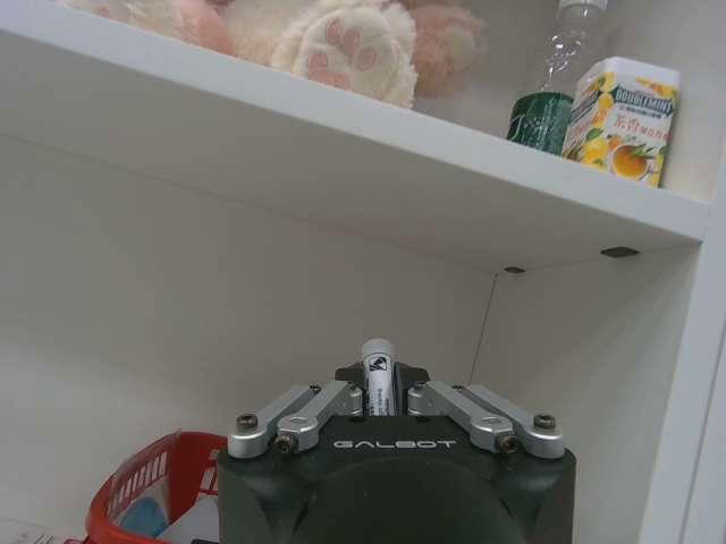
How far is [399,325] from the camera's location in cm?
42.1

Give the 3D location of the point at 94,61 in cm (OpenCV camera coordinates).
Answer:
(-11.0, -9.0, 18.4)

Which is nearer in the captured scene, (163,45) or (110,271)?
(163,45)

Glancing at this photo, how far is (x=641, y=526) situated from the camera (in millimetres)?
188

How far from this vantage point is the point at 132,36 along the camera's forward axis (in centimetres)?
18.0

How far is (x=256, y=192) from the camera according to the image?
0.350 meters

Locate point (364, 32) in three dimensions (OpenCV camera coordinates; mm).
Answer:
(3, -111, 202)

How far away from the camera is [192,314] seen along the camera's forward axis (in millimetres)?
406

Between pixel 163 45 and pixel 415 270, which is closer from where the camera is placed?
pixel 163 45

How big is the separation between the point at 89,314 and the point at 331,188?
27.2cm

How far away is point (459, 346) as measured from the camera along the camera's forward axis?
0.425m

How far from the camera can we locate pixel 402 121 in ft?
0.616

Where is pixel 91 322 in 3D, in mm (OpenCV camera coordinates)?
(-241, 43, 398)

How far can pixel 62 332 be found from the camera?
15.59 inches

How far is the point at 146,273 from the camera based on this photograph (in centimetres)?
40.4

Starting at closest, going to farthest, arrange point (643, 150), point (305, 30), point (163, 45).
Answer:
point (163, 45) < point (305, 30) < point (643, 150)

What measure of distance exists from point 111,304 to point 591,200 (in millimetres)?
391

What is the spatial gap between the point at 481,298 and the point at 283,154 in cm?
26.4

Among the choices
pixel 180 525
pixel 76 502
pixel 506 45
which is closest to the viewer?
pixel 180 525

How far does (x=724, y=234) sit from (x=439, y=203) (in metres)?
0.132

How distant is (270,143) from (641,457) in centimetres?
23.0

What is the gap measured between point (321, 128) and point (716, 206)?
18.1 centimetres

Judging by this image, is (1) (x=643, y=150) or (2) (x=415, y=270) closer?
(1) (x=643, y=150)
